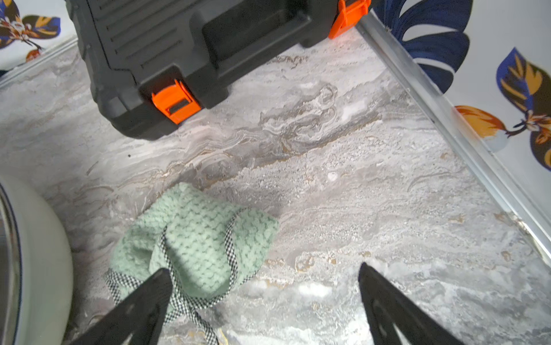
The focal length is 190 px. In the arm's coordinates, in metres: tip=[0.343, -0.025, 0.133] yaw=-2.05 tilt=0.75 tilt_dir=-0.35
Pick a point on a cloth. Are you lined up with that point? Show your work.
Cloth: pixel (198, 235)
Going straight down, the gripper lands at: (280, 251)
Offset right in the image ≈ -0.078 m
Offset up in the image ≈ 0.016 m
Image right, in the arm's axes = (cos(yaw), sin(yaw)) = (cos(-2.05), sin(-2.05)) = (-0.461, -0.887)
Image up, in the arm's axes = (-sin(yaw), cos(yaw)) = (0.887, -0.461)
Move = offset right * image right + offset up * image up = -0.078 * (-0.461, -0.887) + 0.016 * (0.887, -0.461) = (0.050, 0.062) m
Goal = tip + move = (0.343, -0.025) + (0.050, 0.062) = (0.393, 0.037) m
Distance to move = sqrt(0.050^2 + 0.062^2) = 0.080 m
Lined up (within 0.02 m)? 0.080 >= 0.02, so no
